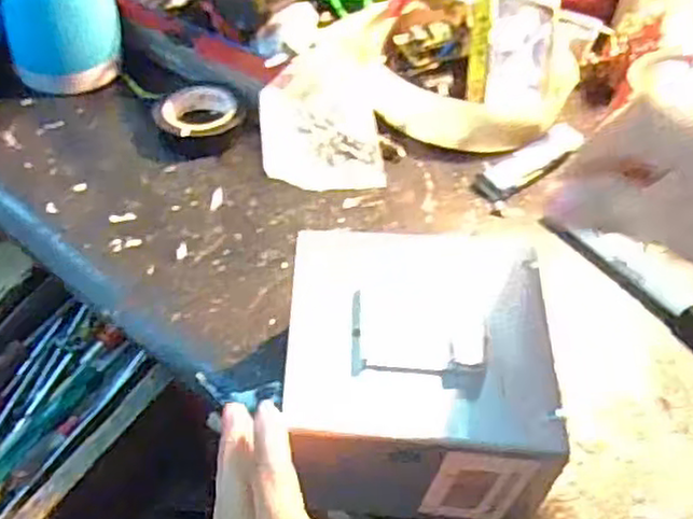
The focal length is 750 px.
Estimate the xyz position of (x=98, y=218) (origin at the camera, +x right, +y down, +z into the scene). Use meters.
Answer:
(-0.160, -0.027, 0.466)

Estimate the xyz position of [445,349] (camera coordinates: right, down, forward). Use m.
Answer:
(0.039, 0.037, 0.314)

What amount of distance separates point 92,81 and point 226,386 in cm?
27.3

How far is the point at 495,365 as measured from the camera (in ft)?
1.03

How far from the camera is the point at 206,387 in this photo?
393 mm

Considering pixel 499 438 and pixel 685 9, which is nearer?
pixel 499 438

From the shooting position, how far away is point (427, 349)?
315 mm

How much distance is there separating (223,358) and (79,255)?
124mm

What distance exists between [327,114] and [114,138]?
5.91 inches

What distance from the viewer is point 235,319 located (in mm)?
418

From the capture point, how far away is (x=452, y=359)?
12.28 inches

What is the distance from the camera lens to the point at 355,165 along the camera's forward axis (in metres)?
0.50

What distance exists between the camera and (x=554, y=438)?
0.989 feet

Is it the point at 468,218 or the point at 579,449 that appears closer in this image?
the point at 579,449

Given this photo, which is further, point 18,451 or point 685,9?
point 685,9

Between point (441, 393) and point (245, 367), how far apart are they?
5.28 inches

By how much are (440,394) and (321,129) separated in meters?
0.25

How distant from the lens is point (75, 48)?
517 mm

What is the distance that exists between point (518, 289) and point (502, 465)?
0.08 metres

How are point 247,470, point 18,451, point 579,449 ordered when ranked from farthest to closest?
1. point 18,451
2. point 579,449
3. point 247,470

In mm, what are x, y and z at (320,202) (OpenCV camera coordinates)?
(-18, -36, 480)

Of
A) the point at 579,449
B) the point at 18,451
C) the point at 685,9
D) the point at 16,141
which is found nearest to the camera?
the point at 579,449

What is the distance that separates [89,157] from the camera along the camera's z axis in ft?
1.65
